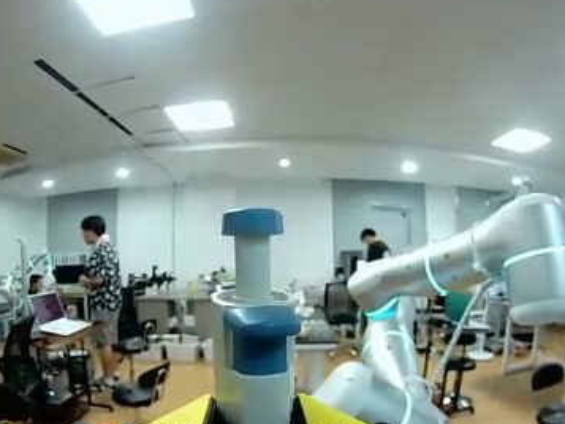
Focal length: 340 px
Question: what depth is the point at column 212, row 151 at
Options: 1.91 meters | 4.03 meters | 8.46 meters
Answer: 4.03 meters

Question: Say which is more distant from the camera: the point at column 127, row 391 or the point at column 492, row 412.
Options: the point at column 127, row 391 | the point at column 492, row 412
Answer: the point at column 492, row 412

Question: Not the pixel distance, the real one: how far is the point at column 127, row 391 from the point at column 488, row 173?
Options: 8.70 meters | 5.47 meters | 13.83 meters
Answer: 5.47 meters

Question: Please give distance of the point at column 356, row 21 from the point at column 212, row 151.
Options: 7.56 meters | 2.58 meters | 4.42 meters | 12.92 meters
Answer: 2.58 meters

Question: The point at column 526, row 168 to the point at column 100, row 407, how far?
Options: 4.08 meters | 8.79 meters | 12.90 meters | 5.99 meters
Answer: 5.99 meters

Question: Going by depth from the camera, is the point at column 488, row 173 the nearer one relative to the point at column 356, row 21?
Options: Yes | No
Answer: No

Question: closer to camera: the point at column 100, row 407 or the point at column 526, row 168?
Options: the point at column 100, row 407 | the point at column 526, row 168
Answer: the point at column 100, row 407

